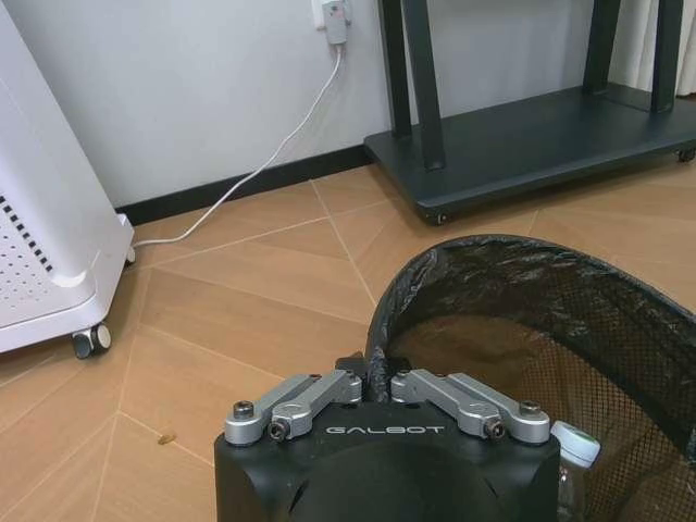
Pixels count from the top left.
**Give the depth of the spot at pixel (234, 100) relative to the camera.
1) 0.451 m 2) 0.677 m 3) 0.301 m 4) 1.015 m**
4)

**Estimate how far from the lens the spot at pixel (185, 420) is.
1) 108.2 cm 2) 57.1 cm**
2)

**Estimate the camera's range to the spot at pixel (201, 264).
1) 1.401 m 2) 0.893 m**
2)

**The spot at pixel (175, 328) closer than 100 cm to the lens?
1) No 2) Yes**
2)

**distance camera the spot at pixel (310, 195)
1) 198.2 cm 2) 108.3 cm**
2)

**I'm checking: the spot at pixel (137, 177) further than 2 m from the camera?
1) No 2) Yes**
1)

